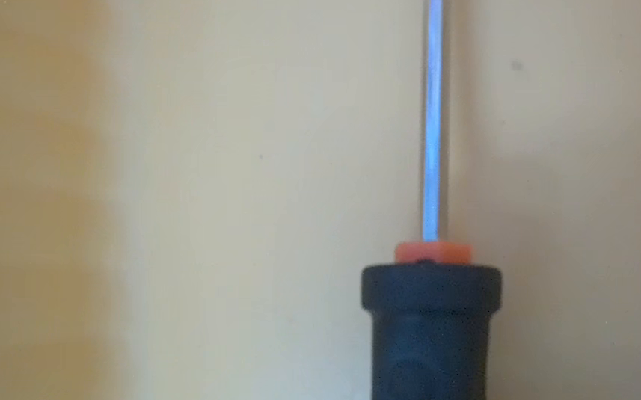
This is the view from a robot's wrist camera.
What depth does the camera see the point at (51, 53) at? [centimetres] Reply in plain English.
The range from the camera to the point at (51, 53) is 14.5 centimetres.
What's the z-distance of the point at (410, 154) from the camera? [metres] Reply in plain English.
The estimated depth of the point at (410, 154) from the camera is 0.117 metres.
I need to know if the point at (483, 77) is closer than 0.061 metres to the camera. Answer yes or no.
No
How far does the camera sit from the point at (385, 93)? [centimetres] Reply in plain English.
The depth of the point at (385, 93) is 12.0 centimetres.
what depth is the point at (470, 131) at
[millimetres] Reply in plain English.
The estimated depth of the point at (470, 131) from the camera is 111 millimetres.
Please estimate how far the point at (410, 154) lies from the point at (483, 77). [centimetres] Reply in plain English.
The real-world distance between the point at (410, 154) and the point at (483, 77) is approximately 2.3 centimetres.
